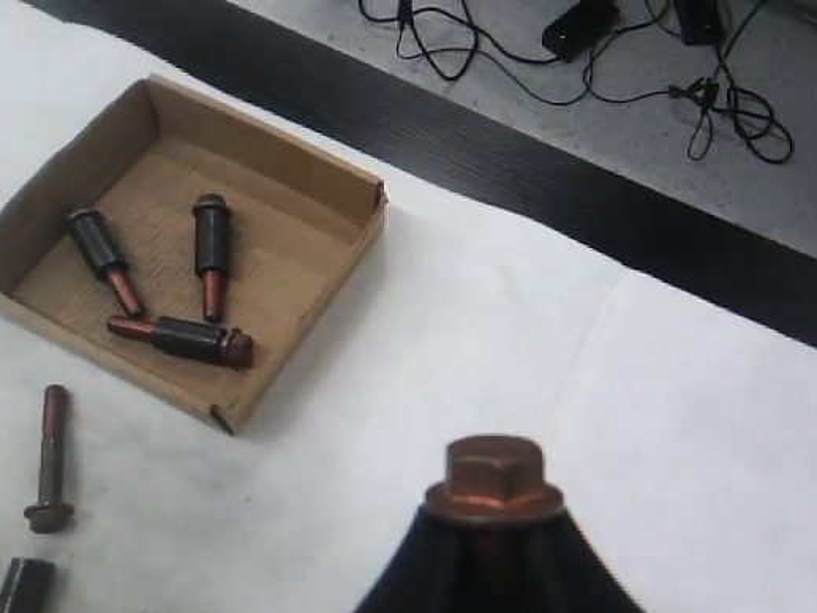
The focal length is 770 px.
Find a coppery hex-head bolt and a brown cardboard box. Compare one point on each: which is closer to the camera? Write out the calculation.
Coppery hex-head bolt: pixel (492, 476), depth ≈ 10.7 cm
Brown cardboard box: pixel (278, 221), depth ≈ 45.1 cm
Comparison: 10.7 < 45.1
Closer: coppery hex-head bolt
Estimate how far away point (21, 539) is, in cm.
36.5
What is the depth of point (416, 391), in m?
0.414
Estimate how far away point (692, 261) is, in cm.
46.7
